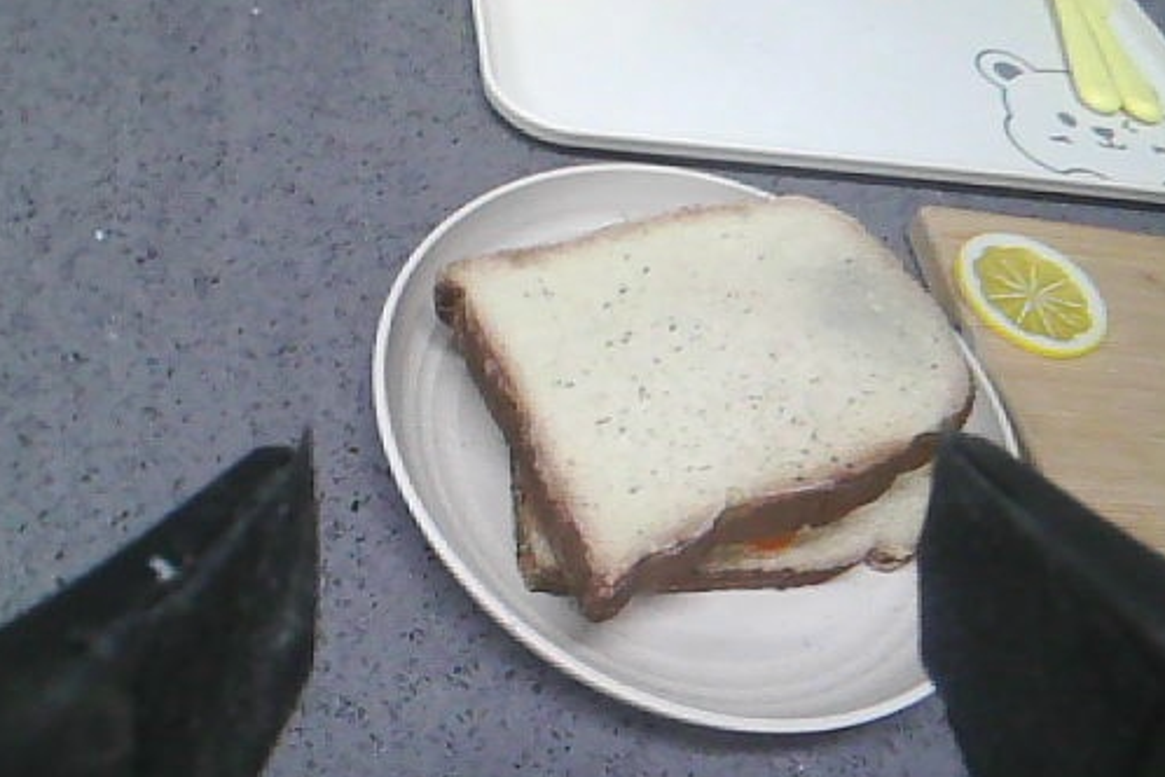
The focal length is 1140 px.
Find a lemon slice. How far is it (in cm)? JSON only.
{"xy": [1037, 298], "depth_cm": 42.6}
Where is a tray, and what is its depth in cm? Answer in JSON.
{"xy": [791, 10], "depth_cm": 56.0}
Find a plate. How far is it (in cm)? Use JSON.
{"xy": [817, 658], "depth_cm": 31.0}
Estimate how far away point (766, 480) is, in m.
0.291
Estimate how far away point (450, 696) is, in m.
0.281
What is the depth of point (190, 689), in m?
0.080
